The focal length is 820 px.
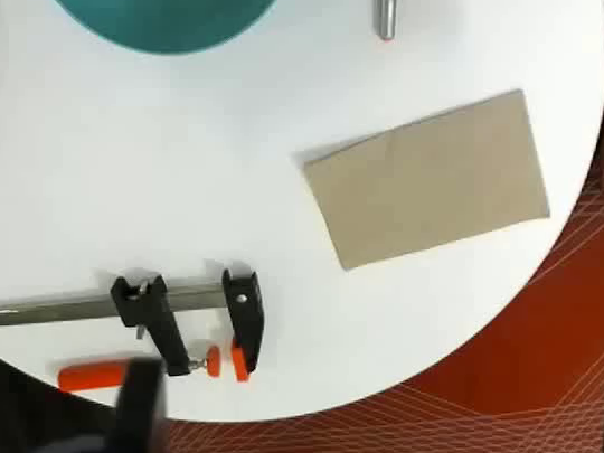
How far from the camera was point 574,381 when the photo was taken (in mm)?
1088

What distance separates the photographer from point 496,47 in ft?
1.962

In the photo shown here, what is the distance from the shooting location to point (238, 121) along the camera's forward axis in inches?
24.58

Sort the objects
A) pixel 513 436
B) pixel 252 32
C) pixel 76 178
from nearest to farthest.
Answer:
1. pixel 252 32
2. pixel 76 178
3. pixel 513 436

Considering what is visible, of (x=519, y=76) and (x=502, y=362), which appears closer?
(x=519, y=76)

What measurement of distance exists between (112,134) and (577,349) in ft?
2.288

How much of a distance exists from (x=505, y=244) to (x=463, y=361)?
439mm

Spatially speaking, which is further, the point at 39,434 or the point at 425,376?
the point at 39,434

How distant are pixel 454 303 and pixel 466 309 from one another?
0.012 m

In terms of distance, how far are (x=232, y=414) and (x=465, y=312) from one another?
24.2 centimetres

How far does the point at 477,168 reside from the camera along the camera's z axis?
25.36 inches

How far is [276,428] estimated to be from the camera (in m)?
1.155

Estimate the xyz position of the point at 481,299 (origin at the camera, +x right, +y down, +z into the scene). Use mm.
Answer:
(150, 62, 706)

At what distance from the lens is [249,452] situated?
1179 millimetres

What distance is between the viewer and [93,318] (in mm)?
709

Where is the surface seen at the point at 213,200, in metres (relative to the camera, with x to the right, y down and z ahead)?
(-0.072, -0.020, 0.658)

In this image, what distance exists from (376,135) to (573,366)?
1.931 feet

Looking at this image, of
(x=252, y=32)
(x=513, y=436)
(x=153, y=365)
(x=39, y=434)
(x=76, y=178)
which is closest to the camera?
(x=153, y=365)

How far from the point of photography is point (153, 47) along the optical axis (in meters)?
0.527

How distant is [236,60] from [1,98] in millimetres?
180

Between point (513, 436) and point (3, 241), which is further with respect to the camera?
point (513, 436)

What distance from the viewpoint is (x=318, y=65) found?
60.3 cm

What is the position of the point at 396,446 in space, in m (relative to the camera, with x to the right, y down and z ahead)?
(0.134, 0.315, 1.165)
